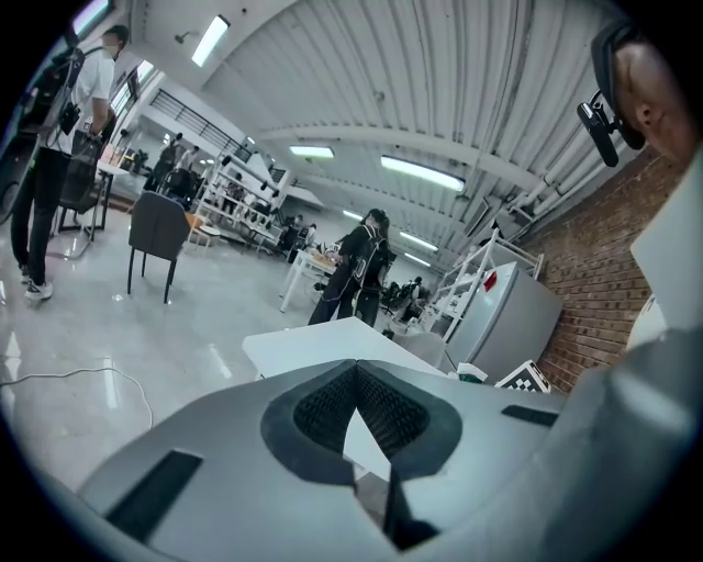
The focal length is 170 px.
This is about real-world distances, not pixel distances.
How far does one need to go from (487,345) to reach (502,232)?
6.705 ft

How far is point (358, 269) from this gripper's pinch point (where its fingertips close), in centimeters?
130.3

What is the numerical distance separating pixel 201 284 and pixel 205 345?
98.7 cm

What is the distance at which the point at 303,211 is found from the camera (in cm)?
462.8

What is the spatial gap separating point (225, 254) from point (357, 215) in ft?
10.604

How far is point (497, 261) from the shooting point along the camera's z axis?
1499 mm

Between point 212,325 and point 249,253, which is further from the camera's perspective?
point 249,253

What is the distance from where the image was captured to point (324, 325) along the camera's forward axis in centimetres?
56.7

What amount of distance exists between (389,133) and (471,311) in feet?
8.017

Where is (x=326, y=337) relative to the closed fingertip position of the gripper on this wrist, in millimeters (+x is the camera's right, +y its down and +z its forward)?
(-89, 124, 387)

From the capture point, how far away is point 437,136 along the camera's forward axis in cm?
155.9

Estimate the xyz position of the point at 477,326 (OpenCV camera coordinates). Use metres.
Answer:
(0.929, 0.346, 1.051)

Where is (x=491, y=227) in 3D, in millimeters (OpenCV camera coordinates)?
(1978, -755, 1909)

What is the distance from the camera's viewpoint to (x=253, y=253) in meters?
3.872

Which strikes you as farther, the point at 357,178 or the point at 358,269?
the point at 357,178

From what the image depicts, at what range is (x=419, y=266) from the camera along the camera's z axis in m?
4.475

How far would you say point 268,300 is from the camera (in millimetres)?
2152

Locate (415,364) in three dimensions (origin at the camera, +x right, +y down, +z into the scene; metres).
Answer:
(0.263, 0.356, 0.629)

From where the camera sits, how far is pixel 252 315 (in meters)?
1.633

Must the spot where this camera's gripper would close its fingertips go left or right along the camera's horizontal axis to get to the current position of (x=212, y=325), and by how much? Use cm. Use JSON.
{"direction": "left", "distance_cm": 122.0}

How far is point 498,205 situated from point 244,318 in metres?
3.509

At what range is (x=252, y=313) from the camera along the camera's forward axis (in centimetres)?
167.1

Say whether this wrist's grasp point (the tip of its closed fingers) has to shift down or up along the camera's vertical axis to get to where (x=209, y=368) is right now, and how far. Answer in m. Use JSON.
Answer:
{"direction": "down", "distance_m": 0.523}

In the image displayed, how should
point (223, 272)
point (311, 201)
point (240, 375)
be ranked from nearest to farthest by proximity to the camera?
1. point (240, 375)
2. point (223, 272)
3. point (311, 201)

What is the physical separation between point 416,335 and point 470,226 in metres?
2.545

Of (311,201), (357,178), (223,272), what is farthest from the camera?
(311,201)

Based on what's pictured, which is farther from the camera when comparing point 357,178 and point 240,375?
point 357,178
